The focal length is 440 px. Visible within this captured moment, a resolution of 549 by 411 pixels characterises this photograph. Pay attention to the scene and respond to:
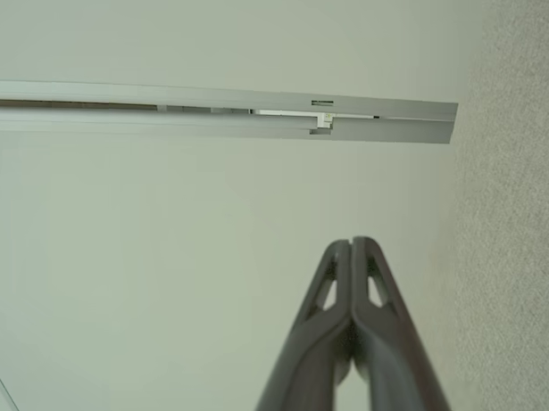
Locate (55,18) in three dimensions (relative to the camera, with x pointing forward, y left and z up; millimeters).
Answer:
(689, 314, 272)

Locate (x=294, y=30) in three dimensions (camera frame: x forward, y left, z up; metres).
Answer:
(0.657, -0.032, 0.258)

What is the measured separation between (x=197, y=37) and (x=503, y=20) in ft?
1.59

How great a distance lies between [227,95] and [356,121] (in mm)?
214

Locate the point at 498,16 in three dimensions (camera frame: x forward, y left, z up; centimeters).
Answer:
(30.9, -16.7, 14.2)

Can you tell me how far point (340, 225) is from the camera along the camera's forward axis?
0.84 metres

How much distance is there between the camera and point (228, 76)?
2.316 feet

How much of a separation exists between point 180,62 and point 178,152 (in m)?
0.16

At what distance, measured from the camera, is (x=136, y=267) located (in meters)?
0.94

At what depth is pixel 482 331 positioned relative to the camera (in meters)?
0.30

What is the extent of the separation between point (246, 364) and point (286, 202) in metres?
0.47

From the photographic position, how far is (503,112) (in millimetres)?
285

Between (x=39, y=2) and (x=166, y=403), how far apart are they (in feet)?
3.18

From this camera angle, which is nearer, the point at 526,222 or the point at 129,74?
the point at 526,222

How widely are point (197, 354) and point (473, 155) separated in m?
0.91

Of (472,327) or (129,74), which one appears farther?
(129,74)

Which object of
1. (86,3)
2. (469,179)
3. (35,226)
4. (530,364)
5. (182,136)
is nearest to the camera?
(530,364)

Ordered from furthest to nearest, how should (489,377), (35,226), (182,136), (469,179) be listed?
(35,226) > (182,136) > (469,179) > (489,377)

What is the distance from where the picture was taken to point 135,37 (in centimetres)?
69.1

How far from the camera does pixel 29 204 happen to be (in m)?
0.89

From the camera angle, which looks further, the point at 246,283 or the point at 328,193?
the point at 246,283

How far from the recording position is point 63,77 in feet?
2.42

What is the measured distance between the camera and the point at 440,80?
0.67 meters
